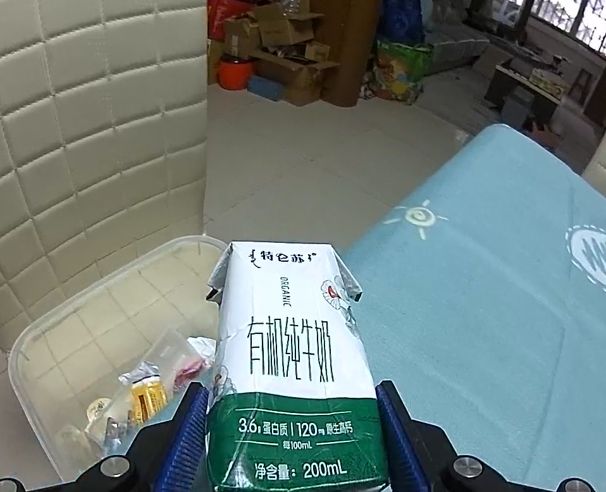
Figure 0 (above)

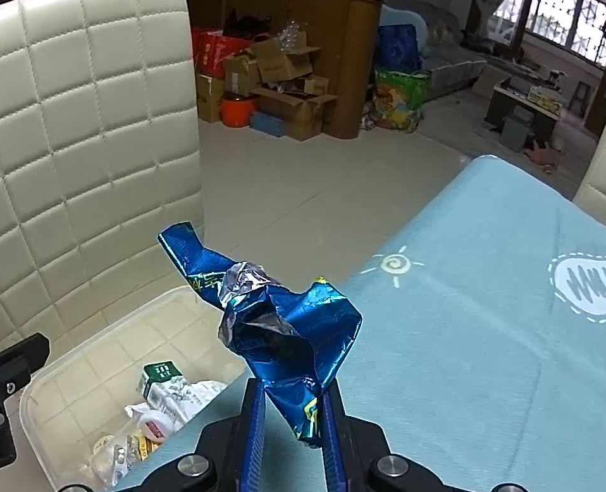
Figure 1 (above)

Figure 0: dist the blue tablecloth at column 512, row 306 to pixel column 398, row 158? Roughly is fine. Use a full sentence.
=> Measured point to point, the blue tablecloth at column 512, row 306 and pixel column 398, row 158 are 174 cm apart.
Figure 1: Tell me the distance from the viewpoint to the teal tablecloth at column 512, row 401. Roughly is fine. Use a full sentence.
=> From the lens, the teal tablecloth at column 512, row 401 is about 20 cm away.
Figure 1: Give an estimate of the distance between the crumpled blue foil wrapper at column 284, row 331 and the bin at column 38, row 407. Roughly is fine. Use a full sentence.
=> The distance of the crumpled blue foil wrapper at column 284, row 331 from the bin at column 38, row 407 is about 35 cm.
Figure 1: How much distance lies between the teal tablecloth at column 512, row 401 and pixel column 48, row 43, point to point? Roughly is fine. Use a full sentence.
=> In the real scene, the teal tablecloth at column 512, row 401 and pixel column 48, row 43 are separated by 51 cm, point to point.
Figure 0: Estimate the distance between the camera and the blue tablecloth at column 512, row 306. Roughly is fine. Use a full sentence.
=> The distance between the lens and the blue tablecloth at column 512, row 306 is 23 cm.
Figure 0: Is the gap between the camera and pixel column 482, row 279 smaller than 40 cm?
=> Yes.
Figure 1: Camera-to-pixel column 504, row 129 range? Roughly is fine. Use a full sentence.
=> From the lens, pixel column 504, row 129 is about 267 cm away.
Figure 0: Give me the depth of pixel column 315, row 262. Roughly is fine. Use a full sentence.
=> Measured from the camera, pixel column 315, row 262 is 15 cm away.
